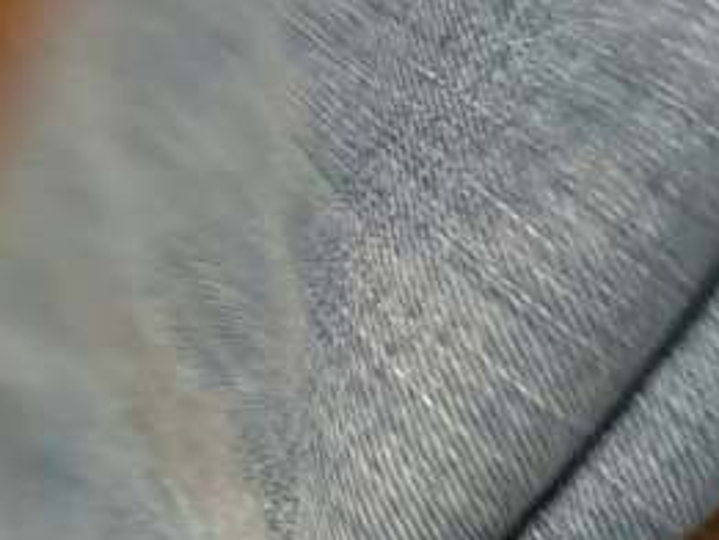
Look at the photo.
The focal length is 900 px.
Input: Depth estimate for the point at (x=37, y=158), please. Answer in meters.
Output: Approx. 0.211 meters.
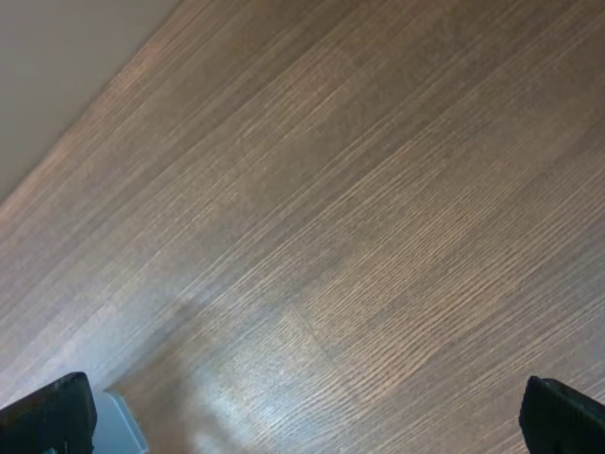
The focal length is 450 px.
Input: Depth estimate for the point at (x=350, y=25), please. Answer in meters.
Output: Approx. 0.376 meters.
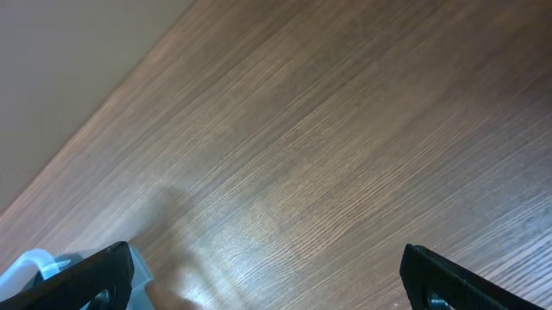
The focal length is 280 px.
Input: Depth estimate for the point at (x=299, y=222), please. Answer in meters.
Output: Approx. 0.350 meters.
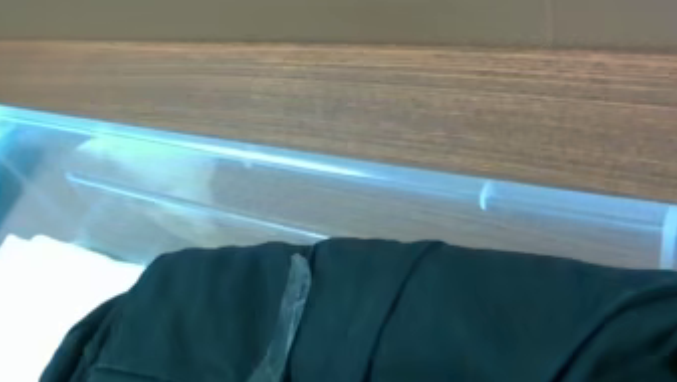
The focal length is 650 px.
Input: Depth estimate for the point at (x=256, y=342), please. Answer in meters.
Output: Approx. 0.207 meters.
